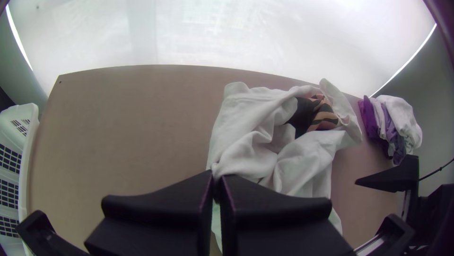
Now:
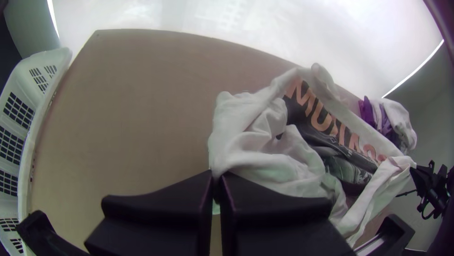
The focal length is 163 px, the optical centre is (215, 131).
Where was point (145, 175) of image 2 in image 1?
hidden
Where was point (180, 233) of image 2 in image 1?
on the gripper
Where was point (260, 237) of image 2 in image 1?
on the gripper
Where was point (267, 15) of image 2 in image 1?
[252, 29]
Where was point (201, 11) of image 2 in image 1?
[175, 38]
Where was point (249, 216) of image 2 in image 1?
on the gripper
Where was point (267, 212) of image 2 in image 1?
on the gripper
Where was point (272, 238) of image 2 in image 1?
on the gripper
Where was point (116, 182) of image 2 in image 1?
hidden
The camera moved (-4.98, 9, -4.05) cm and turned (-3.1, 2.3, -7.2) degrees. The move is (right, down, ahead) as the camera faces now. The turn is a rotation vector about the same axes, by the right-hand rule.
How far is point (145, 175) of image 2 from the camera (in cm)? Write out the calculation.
Same point in image 1: hidden, so can't triangulate
Depth: about 21.3 cm
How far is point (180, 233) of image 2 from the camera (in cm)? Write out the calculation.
Same point in image 1: it moves with the camera, so can't triangulate
Depth: about 3.7 cm
